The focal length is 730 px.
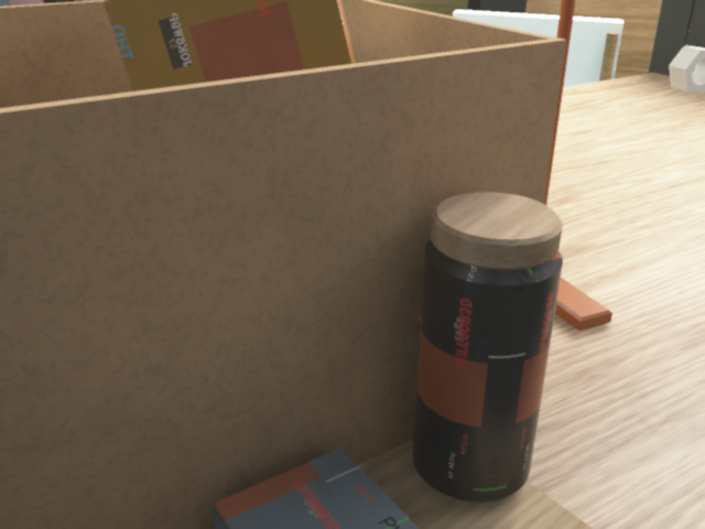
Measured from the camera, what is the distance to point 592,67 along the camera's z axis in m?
1.827

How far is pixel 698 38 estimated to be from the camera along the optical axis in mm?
1243

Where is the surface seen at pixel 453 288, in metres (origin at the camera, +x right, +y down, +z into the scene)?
(0.045, 0.011, 0.328)

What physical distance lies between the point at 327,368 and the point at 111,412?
107 mm

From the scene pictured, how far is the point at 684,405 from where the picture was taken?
46.1cm

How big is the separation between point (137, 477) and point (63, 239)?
12.1 centimetres

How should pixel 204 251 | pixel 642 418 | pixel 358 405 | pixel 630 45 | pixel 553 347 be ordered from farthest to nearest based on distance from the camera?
pixel 630 45 → pixel 553 347 → pixel 642 418 → pixel 358 405 → pixel 204 251

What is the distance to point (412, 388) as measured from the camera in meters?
0.408

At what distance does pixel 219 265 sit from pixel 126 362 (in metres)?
0.055

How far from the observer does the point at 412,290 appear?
37.7 centimetres

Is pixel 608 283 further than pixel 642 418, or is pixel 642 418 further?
pixel 608 283

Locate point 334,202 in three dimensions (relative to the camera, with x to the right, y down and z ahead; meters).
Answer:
(-0.008, -0.028, 0.327)

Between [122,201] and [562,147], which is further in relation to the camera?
[562,147]

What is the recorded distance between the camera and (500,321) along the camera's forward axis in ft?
1.069

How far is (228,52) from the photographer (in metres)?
0.415

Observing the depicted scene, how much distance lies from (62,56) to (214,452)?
290mm

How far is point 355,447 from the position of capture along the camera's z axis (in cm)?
40.0
